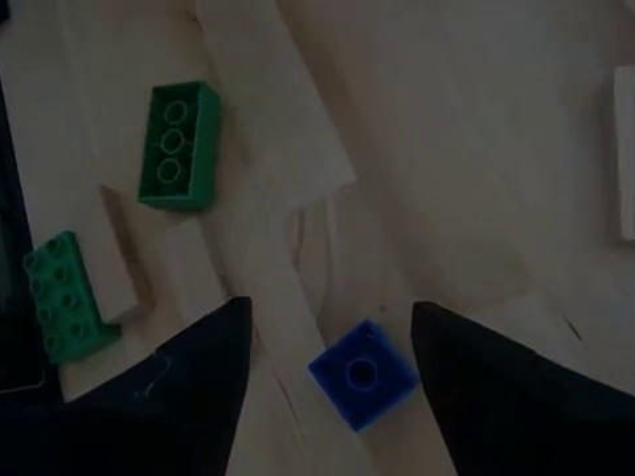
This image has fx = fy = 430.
<question>Let me know the depth of the small blue brick at (x=361, y=374).</question>
<answer>around 17.5 centimetres</answer>
<question>Compute the depth of the surface at (x=207, y=380) in camera coordinates.</question>
<answer>around 6.8 centimetres</answer>
<question>Depth comparison between the surface at (x=184, y=132) and the surface at (x=23, y=148): which is farther?</question>
<answer>the surface at (x=23, y=148)</answer>
<question>what is distance between the surface at (x=184, y=132) and the small blue brick at (x=361, y=374)</question>
<answer>around 14.6 centimetres</answer>
<question>Estimate the true distance between the surface at (x=207, y=380) and the surface at (x=381, y=229).</question>
<answer>around 14.7 centimetres</answer>
<question>Where along the depth axis is the surface at (x=110, y=232), counting from the camera?</question>
<answer>around 22.6 centimetres</answer>
